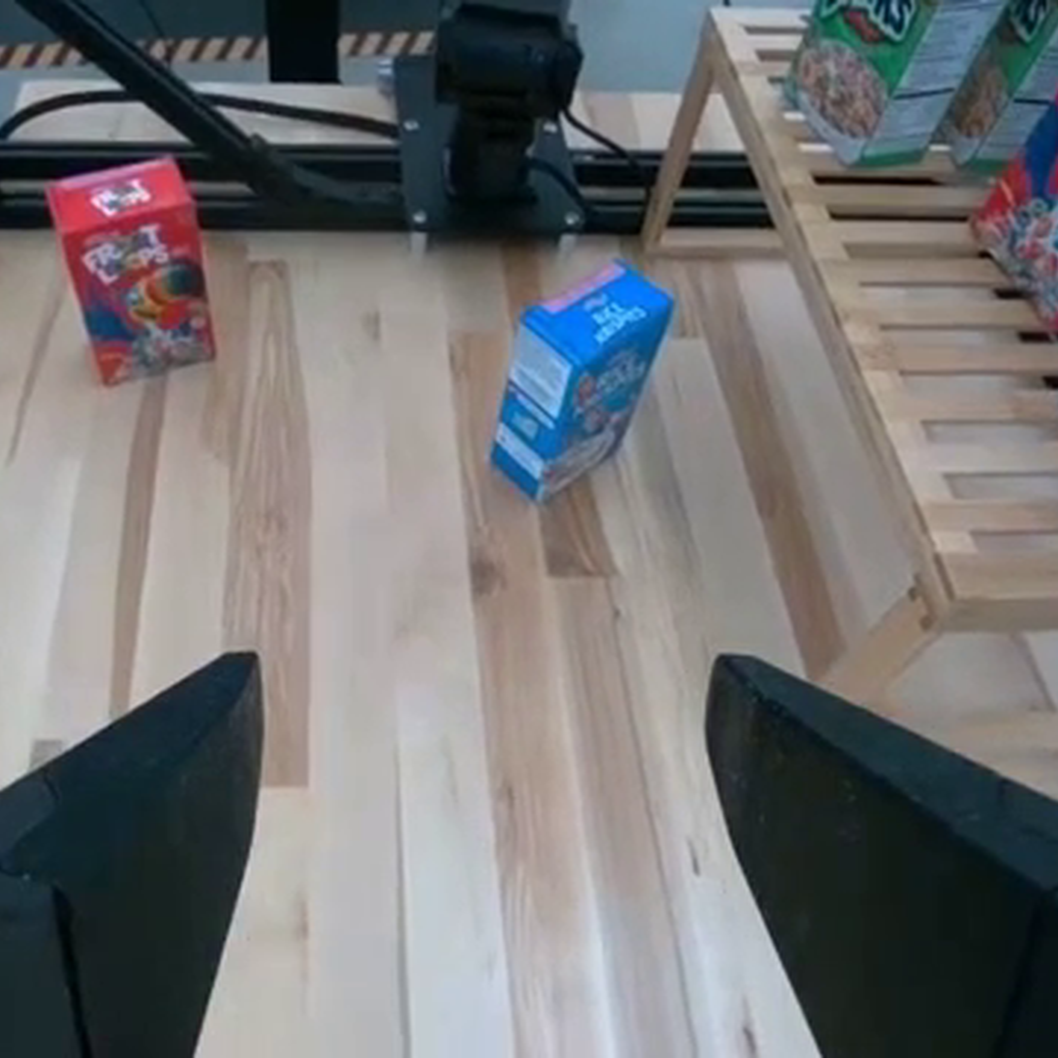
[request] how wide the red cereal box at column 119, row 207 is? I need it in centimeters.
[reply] 7.3 cm.
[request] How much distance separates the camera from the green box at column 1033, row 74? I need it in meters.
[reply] 0.433 m.
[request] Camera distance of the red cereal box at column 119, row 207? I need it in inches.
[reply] 20.1 in.
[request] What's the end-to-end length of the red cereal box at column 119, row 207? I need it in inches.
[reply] 4.9 in.
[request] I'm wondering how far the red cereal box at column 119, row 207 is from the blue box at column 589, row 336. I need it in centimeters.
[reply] 26.1 cm.
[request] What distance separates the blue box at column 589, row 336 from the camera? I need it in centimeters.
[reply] 47.2 cm.
